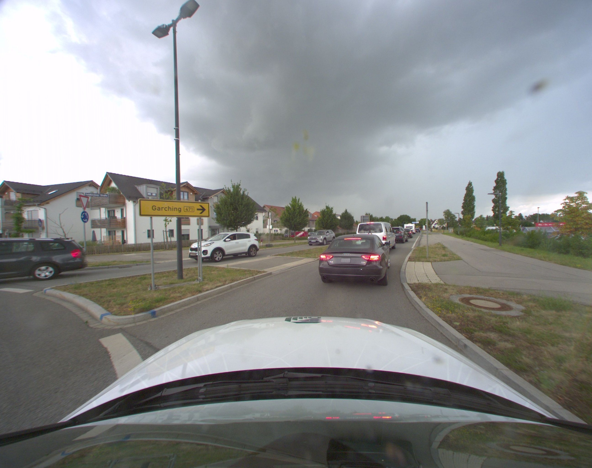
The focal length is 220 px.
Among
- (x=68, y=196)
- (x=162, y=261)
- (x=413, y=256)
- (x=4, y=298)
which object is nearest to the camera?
(x=4, y=298)

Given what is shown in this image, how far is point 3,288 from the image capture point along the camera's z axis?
6.97 m

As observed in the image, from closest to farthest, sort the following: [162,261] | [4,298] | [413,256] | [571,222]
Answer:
1. [4,298]
2. [413,256]
3. [162,261]
4. [571,222]

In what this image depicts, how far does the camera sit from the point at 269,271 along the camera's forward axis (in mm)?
8328

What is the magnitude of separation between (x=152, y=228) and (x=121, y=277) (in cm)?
2507

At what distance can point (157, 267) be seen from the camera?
35.2 ft

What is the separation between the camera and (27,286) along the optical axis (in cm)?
709

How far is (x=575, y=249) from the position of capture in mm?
13122

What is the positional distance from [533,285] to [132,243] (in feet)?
114

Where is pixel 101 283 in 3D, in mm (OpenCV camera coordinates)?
(-6220, 1551, 6924)

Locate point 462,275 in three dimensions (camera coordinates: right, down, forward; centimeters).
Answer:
(485, 125, 660)

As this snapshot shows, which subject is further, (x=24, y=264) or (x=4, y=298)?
(x=24, y=264)

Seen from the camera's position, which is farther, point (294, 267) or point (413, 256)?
point (413, 256)

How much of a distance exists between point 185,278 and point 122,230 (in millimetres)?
29094

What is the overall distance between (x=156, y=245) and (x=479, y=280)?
30.0m

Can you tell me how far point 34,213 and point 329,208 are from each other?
44207 millimetres

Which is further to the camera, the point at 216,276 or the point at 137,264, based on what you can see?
the point at 137,264

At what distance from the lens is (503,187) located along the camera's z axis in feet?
206

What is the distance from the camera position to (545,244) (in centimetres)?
1851

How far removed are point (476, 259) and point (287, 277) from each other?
332 inches

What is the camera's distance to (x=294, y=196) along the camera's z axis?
3337cm

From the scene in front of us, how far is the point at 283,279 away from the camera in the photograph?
7.13m

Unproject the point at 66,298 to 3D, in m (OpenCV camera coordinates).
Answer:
(-5.69, 1.58, 5.39)
